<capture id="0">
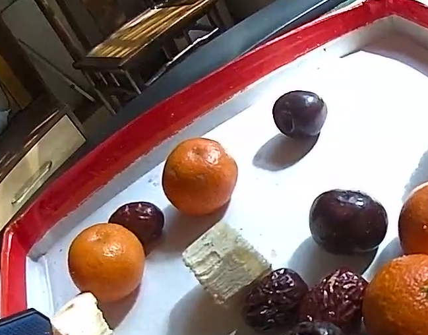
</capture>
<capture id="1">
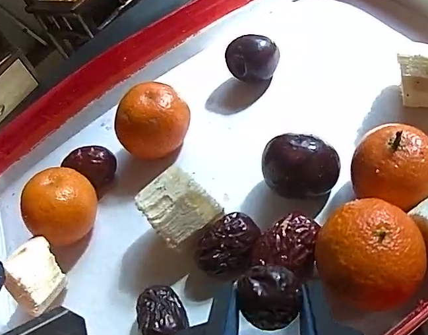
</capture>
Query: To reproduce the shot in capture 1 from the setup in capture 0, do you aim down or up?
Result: Down
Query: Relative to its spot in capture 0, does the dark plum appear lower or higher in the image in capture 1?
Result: Higher
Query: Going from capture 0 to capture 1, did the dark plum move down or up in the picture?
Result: Up
